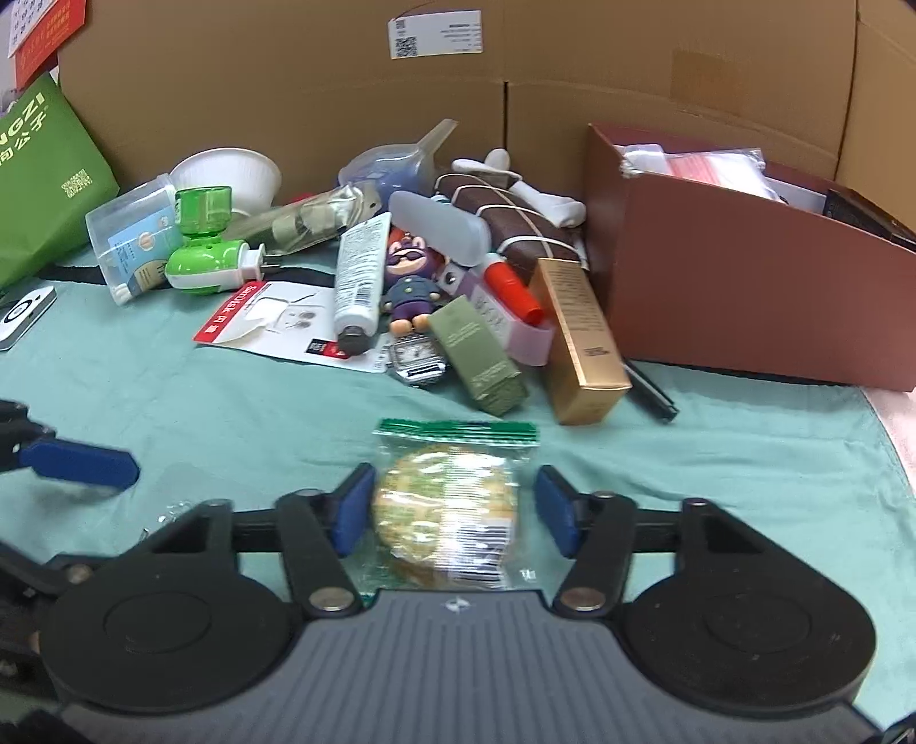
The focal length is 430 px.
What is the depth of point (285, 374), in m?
0.214
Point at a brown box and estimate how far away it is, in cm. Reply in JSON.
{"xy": [743, 298], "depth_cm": 18.9}
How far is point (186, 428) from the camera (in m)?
0.181
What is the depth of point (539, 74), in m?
0.286
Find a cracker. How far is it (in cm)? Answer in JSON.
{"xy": [447, 510], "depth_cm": 11.9}
